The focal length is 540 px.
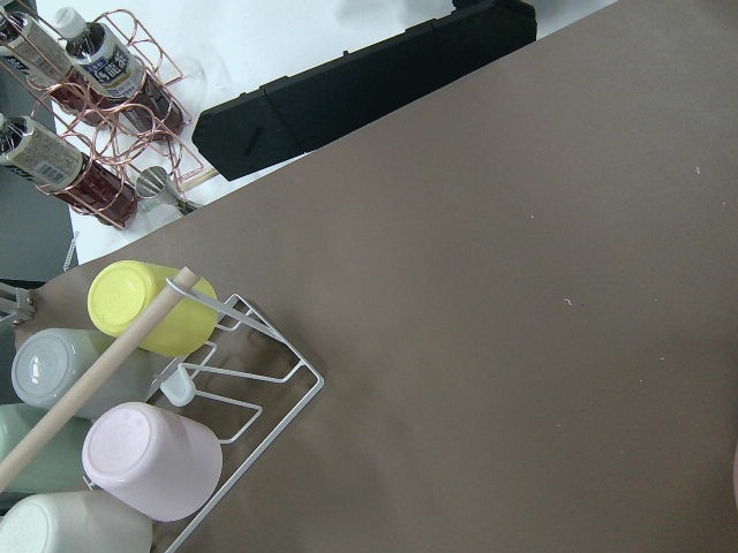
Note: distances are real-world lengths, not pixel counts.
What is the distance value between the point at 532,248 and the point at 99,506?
0.405 meters

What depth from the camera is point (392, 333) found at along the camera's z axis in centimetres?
49.7

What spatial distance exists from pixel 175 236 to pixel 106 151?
278 millimetres

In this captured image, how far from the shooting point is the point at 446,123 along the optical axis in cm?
55.2

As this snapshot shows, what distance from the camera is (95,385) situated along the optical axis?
0.360 m

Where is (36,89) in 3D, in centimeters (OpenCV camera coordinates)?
(-44.5, -25.4, 71.3)

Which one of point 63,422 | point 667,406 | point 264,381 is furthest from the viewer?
point 264,381

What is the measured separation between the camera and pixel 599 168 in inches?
19.55

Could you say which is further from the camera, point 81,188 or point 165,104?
point 165,104

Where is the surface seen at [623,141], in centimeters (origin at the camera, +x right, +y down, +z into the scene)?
(23.6, -12.9, 49.9)

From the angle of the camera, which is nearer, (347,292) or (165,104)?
(347,292)

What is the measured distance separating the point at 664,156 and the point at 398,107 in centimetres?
28.3

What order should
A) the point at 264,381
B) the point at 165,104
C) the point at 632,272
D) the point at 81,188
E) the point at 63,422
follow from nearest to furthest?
the point at 63,422
the point at 632,272
the point at 264,381
the point at 81,188
the point at 165,104

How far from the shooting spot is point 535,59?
0.549 meters

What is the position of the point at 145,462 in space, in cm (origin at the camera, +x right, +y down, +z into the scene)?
(-14.5, 11.9, 34.6)

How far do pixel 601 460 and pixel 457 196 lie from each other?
0.264m

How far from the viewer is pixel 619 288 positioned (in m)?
0.459

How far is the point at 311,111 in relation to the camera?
596 millimetres

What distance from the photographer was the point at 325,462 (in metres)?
0.475

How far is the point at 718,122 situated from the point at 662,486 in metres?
0.323

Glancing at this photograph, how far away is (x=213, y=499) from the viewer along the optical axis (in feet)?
1.577

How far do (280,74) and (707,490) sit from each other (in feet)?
2.269
